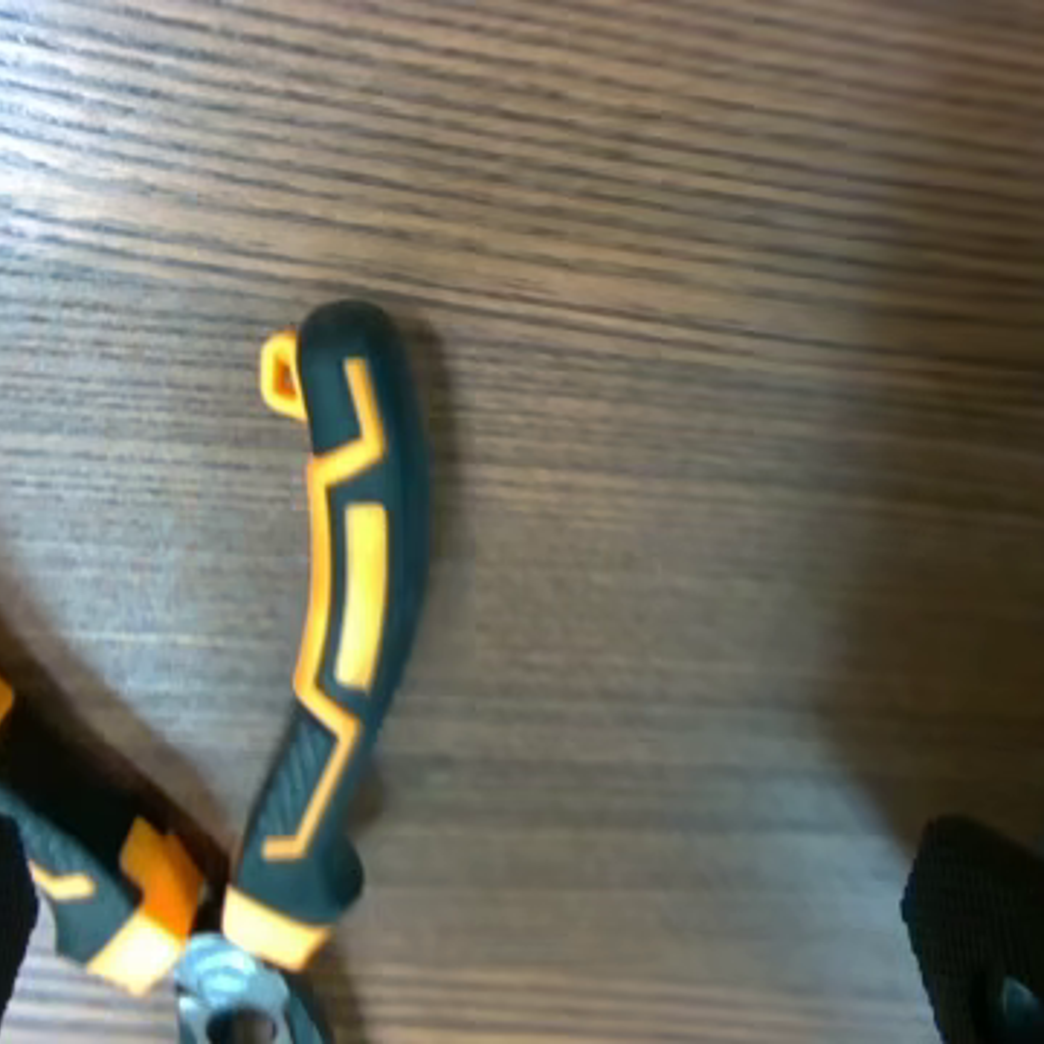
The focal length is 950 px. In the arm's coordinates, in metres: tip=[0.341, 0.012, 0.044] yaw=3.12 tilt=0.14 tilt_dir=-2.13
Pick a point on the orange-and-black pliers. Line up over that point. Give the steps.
Orange-and-black pliers: pixel (158, 923)
Where the gripper would land: (445, 617)
Error right in the image ~ -0.045 m
Error up in the image ~ -0.042 m
Image right, in the arm's axes = (cos(yaw), sin(yaw)) = (cos(3.12), sin(3.12)) = (-1.000, 0.022)
Image up, in the arm's axes = (-sin(yaw), cos(yaw)) = (-0.022, -1.000)
Move = error right * image right + error up * image up = -0.045 * (-1.000, 0.022) + (-0.042) * (-0.022, -1.000) = (0.046, 0.041) m
New position = tip + move = (0.341, 0.012) + (0.046, 0.041) = (0.387, 0.053) m
Distance to move = sqrt(0.046**2 + 0.041**2) = 0.062 m
Lined up already (within 0.02 m)? 0.062 >= 0.02, so no
